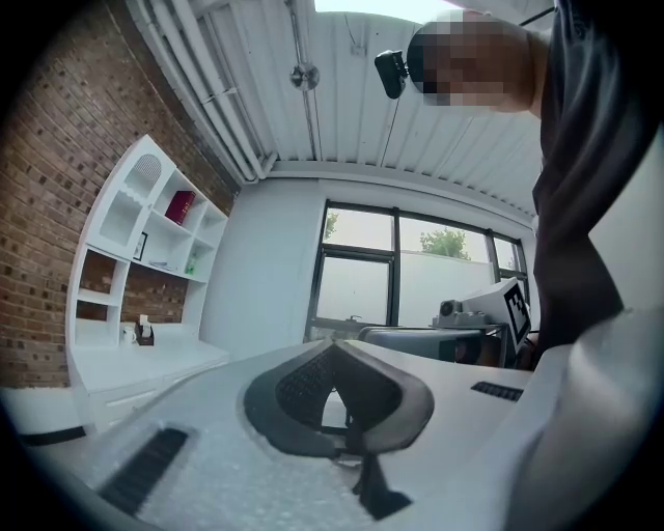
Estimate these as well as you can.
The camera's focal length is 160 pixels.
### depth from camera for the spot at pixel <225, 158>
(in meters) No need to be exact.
1.45m

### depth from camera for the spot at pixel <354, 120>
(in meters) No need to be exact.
1.26m

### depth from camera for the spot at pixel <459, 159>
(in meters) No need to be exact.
1.37m

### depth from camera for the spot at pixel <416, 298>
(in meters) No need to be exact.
1.73m

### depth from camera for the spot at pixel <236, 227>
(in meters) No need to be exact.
1.68m

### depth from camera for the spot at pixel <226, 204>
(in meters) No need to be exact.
1.66m

